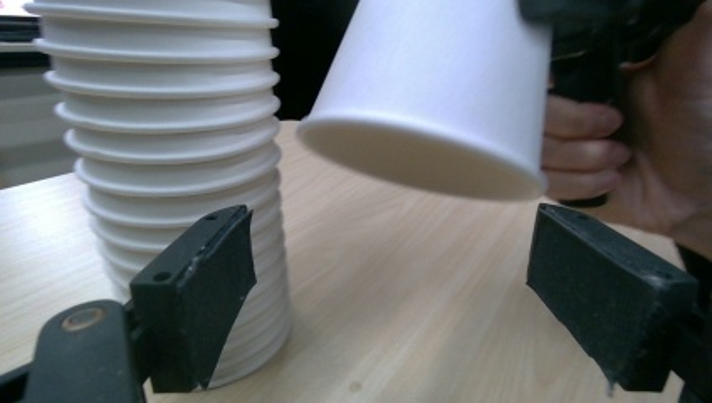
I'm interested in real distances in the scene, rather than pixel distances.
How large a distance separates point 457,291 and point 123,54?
0.235 metres

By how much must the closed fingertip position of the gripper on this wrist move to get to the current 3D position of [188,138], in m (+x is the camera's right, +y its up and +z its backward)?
(-0.071, 0.031, -0.021)

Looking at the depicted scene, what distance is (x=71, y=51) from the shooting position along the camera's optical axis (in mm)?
119

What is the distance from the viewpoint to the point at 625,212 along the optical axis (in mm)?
193

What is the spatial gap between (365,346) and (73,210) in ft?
1.070

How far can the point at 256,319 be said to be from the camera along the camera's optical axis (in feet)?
0.612

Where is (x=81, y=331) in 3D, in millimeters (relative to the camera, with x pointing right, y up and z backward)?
(-44, -21, -58)

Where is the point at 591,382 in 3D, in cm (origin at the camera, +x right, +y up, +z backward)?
(12.7, -9.7, -19.5)

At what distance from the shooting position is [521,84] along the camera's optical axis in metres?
0.101

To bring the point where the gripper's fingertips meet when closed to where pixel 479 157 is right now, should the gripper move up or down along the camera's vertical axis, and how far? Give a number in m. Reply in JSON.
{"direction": "up", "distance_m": 0.019}

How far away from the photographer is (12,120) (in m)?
1.220

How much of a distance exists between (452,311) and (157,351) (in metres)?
0.207

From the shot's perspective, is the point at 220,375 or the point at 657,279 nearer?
the point at 657,279

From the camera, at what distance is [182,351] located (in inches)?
2.64

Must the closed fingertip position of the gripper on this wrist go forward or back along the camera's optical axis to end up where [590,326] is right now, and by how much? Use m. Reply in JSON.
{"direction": "back", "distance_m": 0.037}

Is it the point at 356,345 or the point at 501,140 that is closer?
the point at 501,140

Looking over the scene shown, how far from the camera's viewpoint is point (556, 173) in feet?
0.591

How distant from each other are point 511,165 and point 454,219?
0.877 ft

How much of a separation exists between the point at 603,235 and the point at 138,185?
0.150 metres

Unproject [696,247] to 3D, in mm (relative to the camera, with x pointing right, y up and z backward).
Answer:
(179, -24, -190)

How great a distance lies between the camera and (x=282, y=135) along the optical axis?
61.1 centimetres

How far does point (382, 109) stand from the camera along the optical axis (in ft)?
0.308

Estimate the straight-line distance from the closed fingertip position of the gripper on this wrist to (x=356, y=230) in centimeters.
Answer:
22.0

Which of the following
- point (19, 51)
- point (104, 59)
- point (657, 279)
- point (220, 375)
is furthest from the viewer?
point (19, 51)

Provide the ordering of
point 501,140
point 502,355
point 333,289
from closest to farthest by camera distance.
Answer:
point 501,140 → point 502,355 → point 333,289

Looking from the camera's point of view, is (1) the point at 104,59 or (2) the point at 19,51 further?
(2) the point at 19,51

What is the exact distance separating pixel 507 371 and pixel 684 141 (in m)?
0.141
